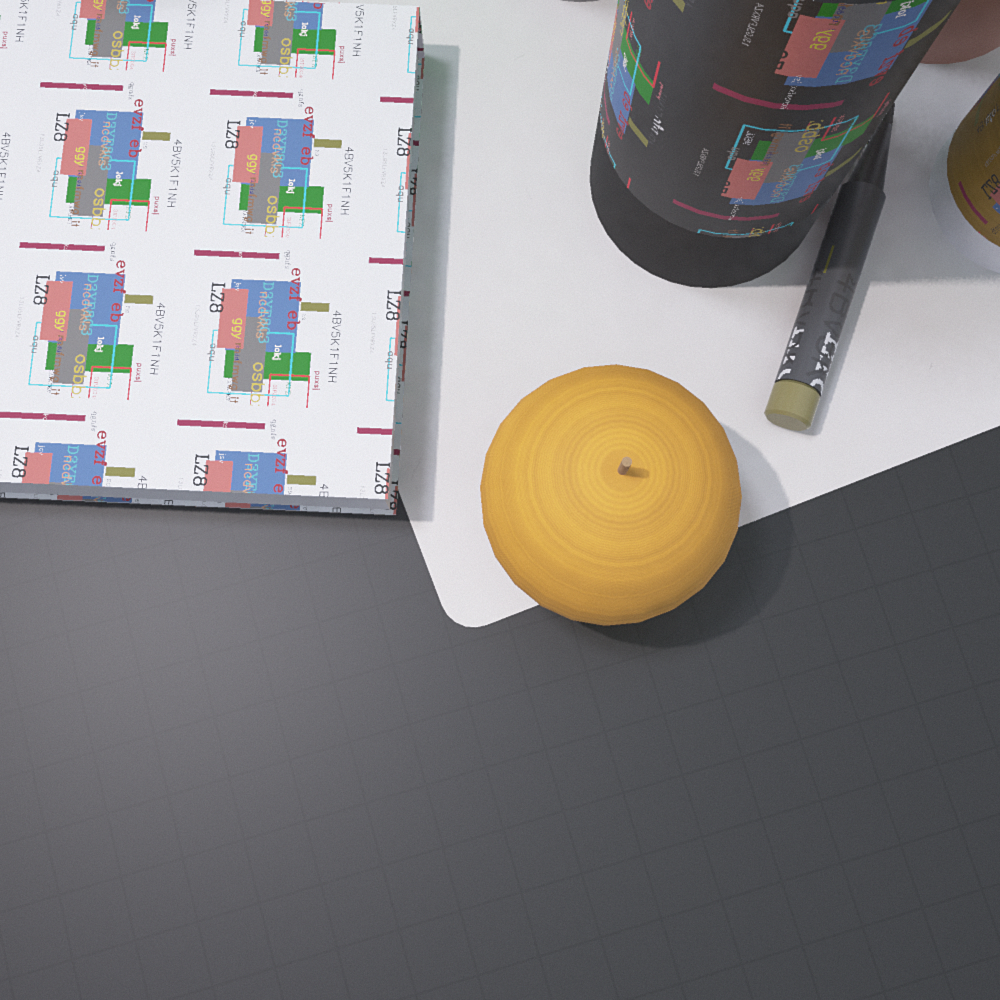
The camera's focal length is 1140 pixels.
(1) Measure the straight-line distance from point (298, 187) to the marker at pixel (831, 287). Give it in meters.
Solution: about 0.166 m
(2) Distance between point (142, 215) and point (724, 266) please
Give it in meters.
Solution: about 0.177 m
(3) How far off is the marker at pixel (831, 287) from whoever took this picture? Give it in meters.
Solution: about 0.350 m
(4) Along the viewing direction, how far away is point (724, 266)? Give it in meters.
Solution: about 0.348 m
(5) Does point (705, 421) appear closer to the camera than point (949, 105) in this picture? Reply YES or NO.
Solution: YES
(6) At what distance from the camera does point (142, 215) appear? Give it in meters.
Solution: about 0.340 m
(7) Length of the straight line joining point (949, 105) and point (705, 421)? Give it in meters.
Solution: about 0.165 m
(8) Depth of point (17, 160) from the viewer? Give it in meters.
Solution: about 0.343 m
